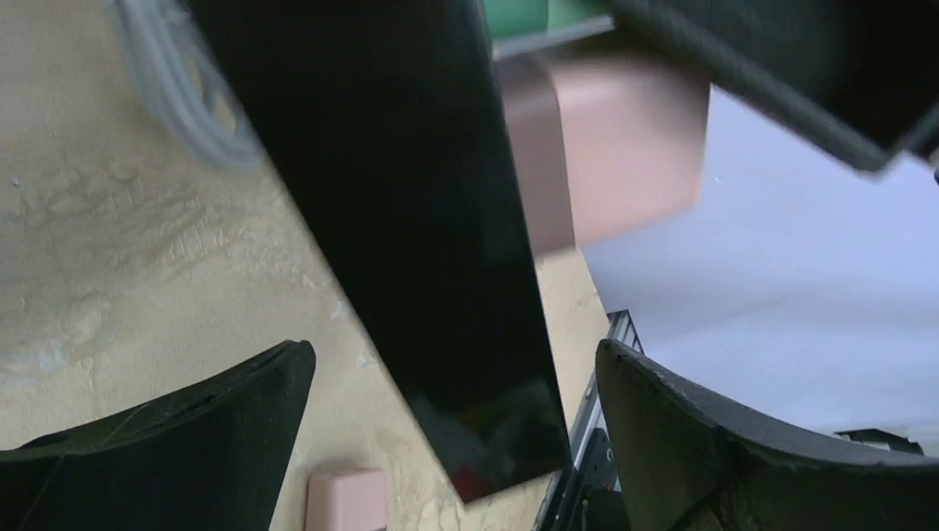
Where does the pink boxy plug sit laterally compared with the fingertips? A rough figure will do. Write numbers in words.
Four centimetres to the right.

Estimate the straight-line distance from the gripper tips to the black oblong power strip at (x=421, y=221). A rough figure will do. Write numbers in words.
Eight centimetres.

